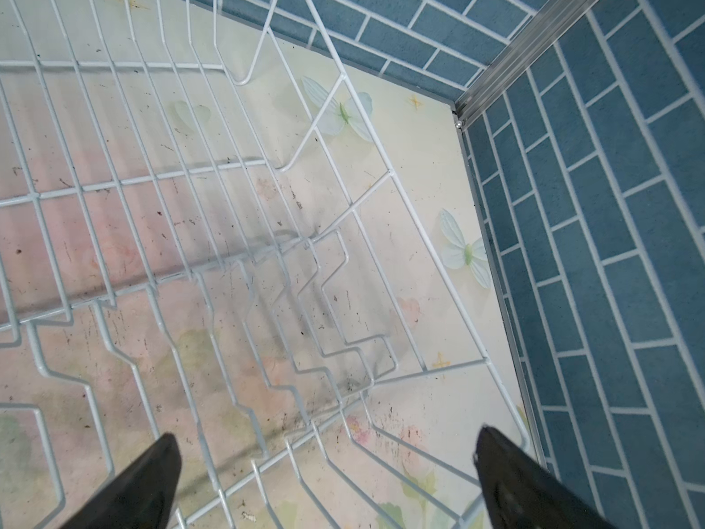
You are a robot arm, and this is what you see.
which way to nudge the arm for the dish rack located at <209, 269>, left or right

left

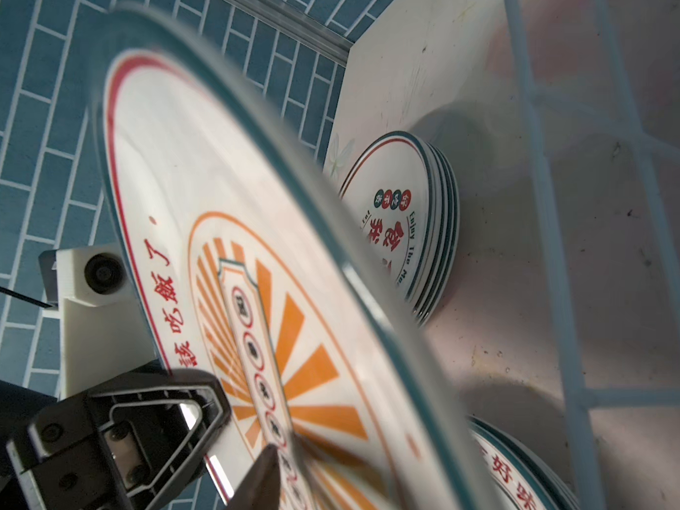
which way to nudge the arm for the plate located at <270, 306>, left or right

left

